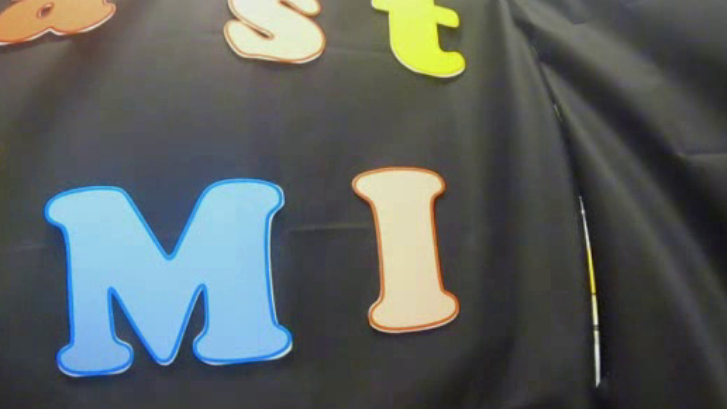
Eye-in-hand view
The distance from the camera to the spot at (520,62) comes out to ninety centimetres.
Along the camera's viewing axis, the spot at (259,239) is sixty-one centimetres out.
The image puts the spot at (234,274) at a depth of fifty-eight centimetres.
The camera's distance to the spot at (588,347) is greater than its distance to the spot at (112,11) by nineteen centimetres.
